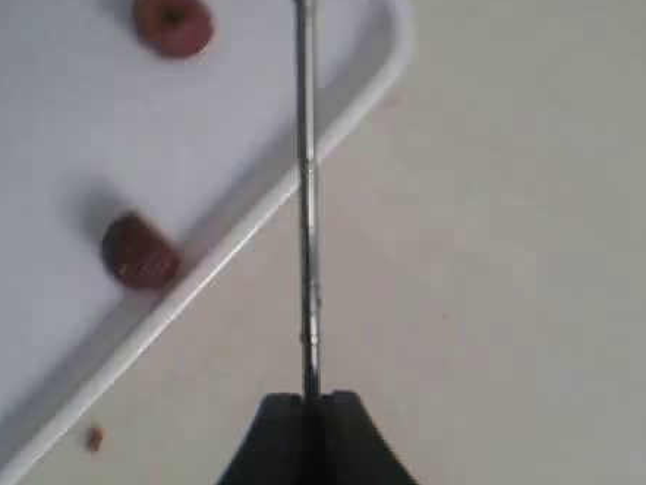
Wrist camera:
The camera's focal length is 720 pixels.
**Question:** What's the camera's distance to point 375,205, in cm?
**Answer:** 26.3 cm

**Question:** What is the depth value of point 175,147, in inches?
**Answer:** 10.3 in

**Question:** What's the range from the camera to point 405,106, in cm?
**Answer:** 26.8 cm

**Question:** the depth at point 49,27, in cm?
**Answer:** 26.8 cm

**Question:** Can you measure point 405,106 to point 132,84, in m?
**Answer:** 0.101 m

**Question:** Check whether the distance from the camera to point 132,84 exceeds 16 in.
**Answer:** No

